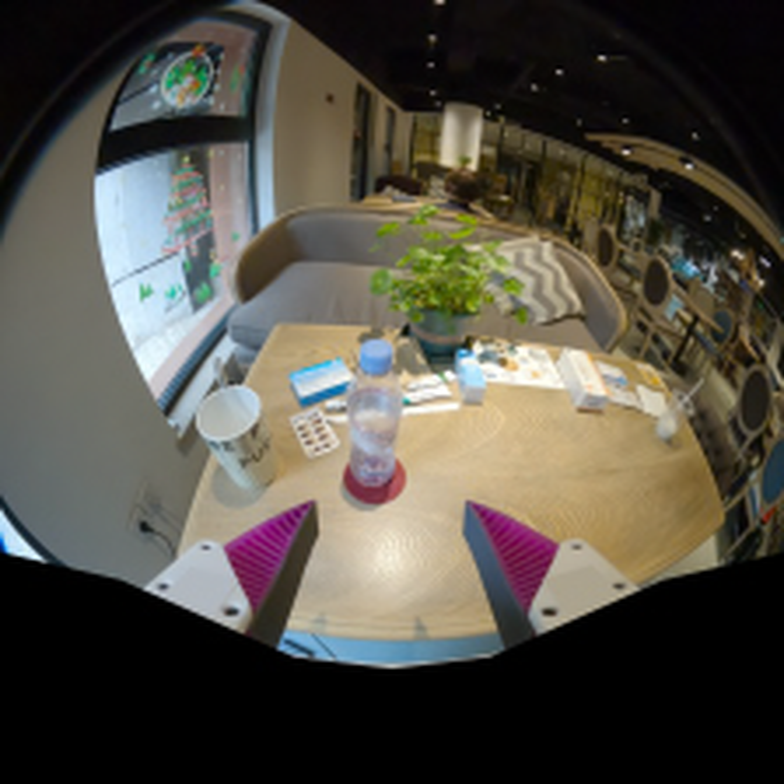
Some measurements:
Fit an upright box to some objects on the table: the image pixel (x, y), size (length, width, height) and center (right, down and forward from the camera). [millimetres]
- white paper cup: [232, 425]; [100, 91, 128]; [-204, 70, 377] mm
- blue medicine box: [330, 379]; [103, 70, 27]; [-129, -15, 546] mm

